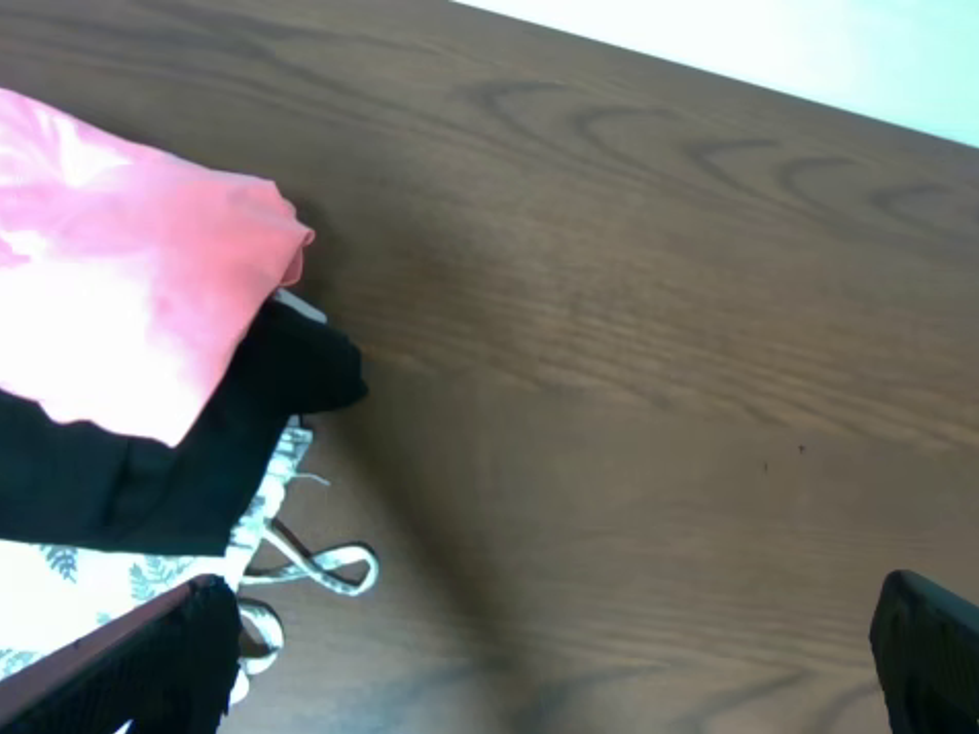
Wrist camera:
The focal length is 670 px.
Prompt: Which side of the fingers is the pink cloth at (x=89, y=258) on, and how far over?
(a) left by 0.184 m (b) right by 0.184 m
Response: a

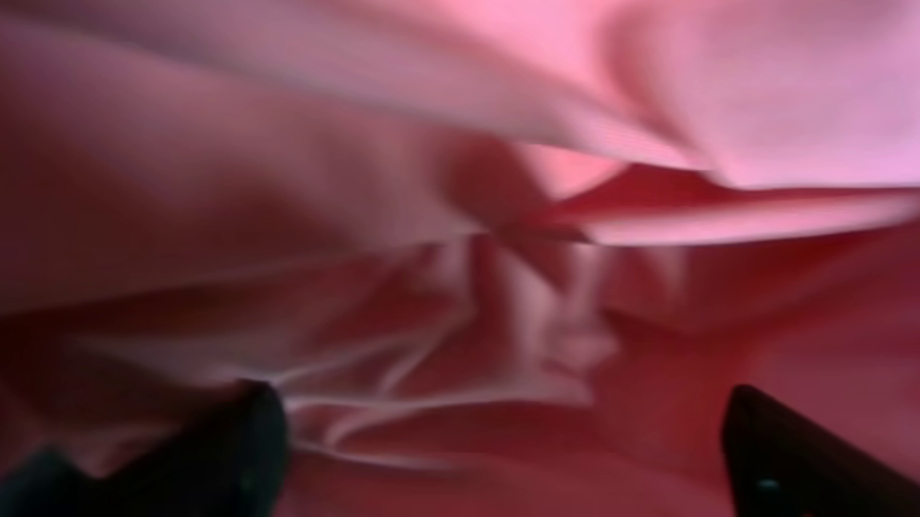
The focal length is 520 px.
Prompt: Which side of the fingers is the pink fabric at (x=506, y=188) on, and how far over?
Response: Right by 0.003 m

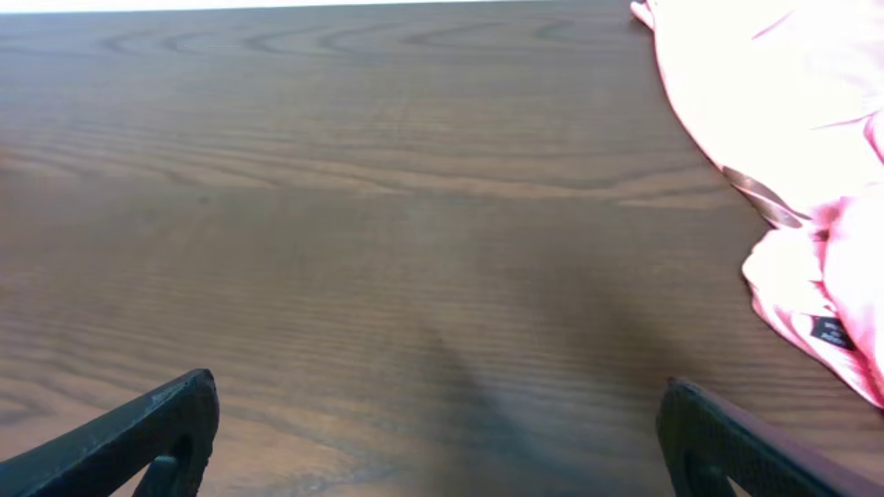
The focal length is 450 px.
Prompt: Which side of the fingers is the pink fabric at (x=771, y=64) on, and how far over?
(a) right by 0.275 m (b) left by 0.275 m
Response: a

